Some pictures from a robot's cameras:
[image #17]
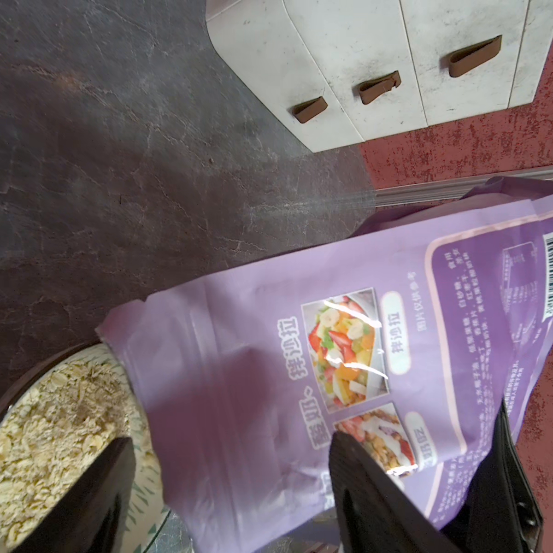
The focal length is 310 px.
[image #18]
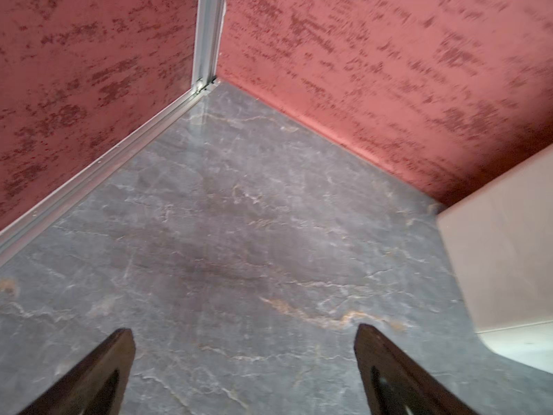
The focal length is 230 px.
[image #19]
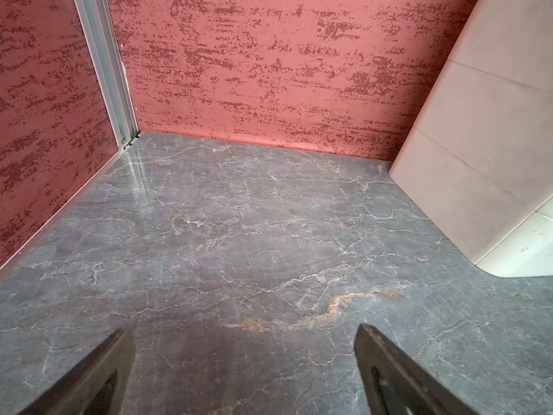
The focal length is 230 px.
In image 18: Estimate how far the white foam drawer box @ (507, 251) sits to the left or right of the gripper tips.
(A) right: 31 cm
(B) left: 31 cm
A
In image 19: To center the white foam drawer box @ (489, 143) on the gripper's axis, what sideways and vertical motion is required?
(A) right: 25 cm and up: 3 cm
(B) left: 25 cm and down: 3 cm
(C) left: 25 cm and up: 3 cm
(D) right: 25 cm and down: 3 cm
A
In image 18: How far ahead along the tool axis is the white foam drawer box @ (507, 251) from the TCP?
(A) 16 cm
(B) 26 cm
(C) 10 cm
A
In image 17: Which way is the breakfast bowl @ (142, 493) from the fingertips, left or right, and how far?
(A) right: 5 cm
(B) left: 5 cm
B
